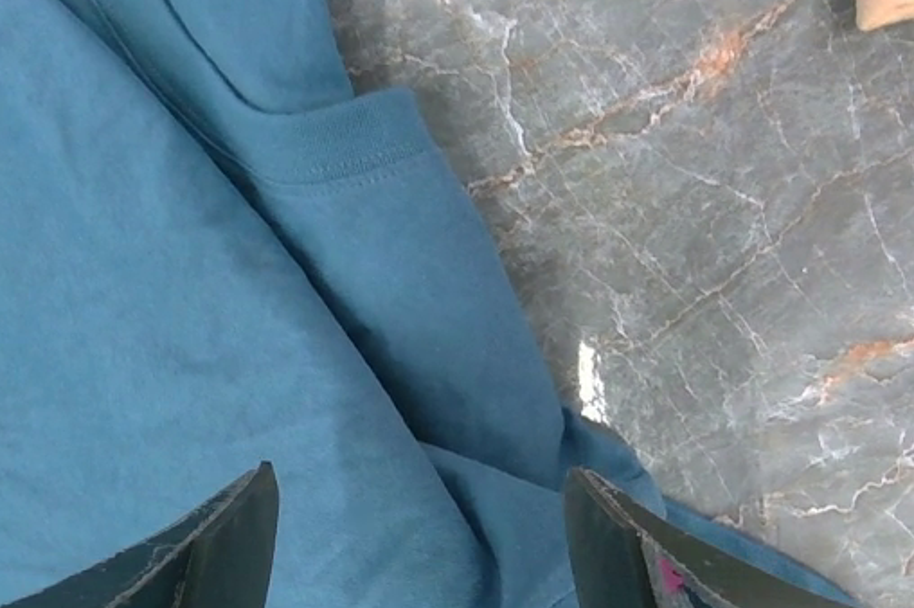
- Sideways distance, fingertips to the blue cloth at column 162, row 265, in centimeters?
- 7.7 cm left
